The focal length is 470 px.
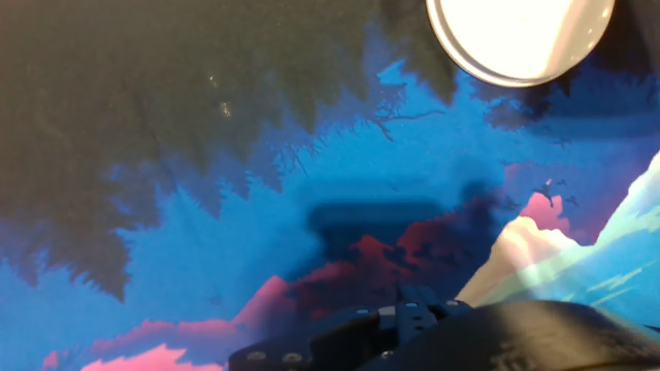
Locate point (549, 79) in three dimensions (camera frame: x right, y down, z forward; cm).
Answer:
(16.4, -8.3, 36.1)

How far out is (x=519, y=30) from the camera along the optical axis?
13.26 inches

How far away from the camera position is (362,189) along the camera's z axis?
0.35 metres

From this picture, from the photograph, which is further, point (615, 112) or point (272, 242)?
point (615, 112)

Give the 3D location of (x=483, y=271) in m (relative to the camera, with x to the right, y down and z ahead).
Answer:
(0.117, 0.067, 0.374)

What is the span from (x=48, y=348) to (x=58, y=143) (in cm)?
14.4

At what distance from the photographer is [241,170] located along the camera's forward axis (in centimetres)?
33.8

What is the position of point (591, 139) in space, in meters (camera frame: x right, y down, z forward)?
(0.207, -0.039, 0.380)

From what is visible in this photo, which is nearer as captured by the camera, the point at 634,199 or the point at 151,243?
the point at 151,243

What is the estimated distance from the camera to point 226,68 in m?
0.33

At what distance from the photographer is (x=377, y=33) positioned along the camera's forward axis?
13.63 inches

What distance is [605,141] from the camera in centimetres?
38.3

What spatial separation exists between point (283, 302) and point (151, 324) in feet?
0.31

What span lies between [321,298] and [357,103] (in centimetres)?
15.0

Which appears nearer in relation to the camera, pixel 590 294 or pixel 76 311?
pixel 76 311

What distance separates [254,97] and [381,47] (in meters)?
0.10

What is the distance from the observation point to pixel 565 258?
384 millimetres

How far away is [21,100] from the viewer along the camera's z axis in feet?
1.02

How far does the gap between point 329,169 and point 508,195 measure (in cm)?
14.6

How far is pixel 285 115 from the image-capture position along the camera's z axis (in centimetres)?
34.0

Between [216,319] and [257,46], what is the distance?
7.89 inches
